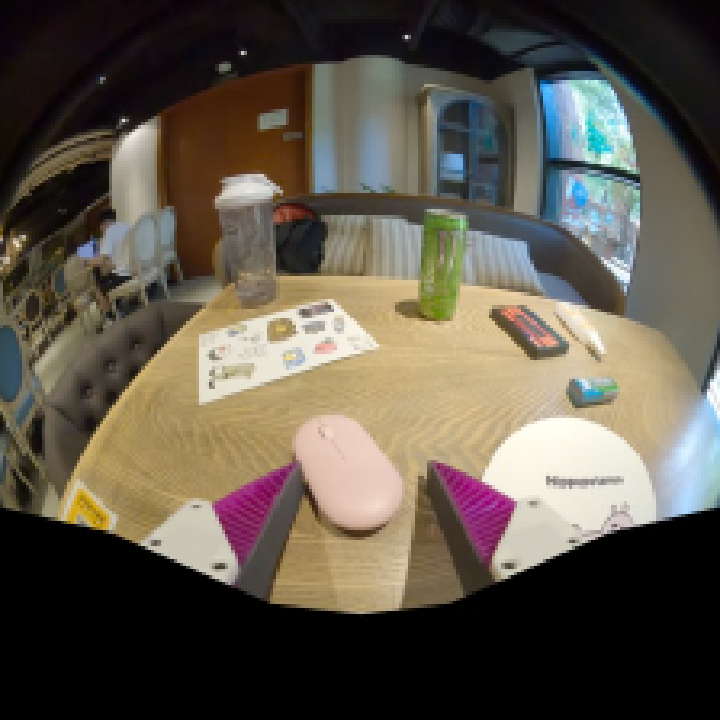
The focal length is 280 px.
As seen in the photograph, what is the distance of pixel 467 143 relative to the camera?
1771 mm

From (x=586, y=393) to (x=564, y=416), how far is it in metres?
0.042

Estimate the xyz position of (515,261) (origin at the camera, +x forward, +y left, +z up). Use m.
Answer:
(1.024, -0.667, 0.418)

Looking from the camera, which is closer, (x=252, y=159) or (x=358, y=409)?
(x=358, y=409)

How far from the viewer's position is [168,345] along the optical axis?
35.5cm

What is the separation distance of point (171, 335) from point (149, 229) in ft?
6.908

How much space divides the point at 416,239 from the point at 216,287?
228.7cm

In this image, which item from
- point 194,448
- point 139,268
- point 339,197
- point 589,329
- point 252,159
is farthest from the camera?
point 252,159

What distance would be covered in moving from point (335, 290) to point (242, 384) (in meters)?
0.252

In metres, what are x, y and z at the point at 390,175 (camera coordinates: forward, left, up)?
(2.301, -0.292, 1.789)

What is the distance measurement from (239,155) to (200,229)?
3.221 feet

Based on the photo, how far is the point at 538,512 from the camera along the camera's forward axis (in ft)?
0.258

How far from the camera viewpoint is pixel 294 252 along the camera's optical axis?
109.5cm

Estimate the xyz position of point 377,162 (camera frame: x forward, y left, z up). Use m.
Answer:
(2.229, -0.166, 1.904)

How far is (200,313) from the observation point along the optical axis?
17.06 inches

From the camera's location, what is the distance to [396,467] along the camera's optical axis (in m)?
0.206

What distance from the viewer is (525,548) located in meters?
0.061

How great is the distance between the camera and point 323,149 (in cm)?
219.3

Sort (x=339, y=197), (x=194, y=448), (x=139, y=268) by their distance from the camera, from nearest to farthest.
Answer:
(x=194, y=448)
(x=339, y=197)
(x=139, y=268)

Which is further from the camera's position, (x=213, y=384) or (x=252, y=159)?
(x=252, y=159)

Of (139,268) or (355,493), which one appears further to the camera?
(139,268)

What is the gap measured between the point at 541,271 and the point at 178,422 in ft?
5.190

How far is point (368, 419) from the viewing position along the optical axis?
247 millimetres
